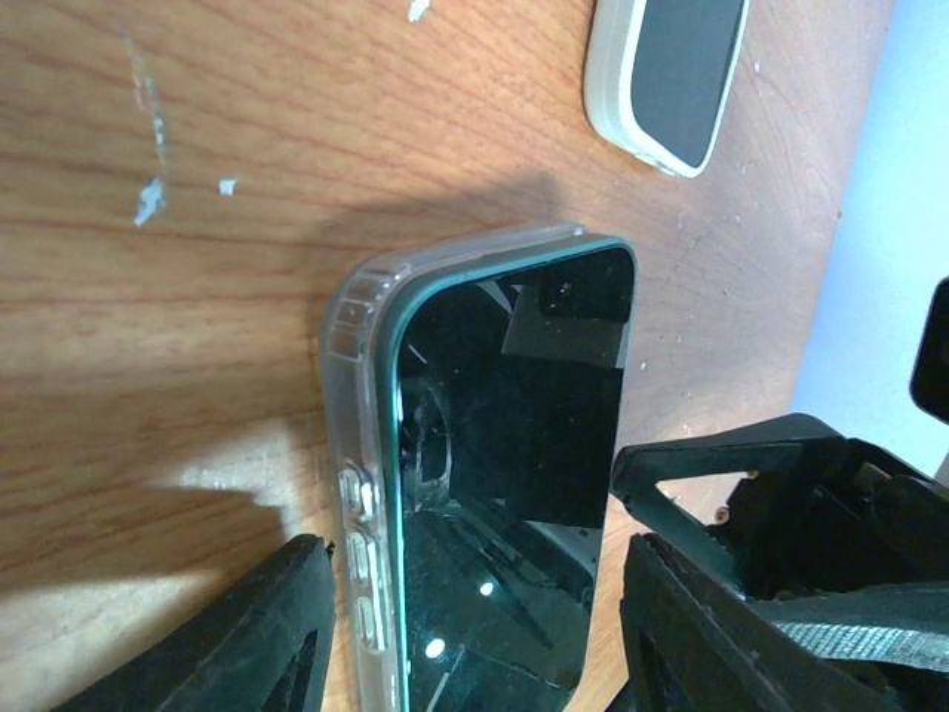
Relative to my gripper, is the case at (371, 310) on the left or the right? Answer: left
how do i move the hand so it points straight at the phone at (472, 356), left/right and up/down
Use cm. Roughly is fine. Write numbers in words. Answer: left by zero centimetres, up by three centimetres
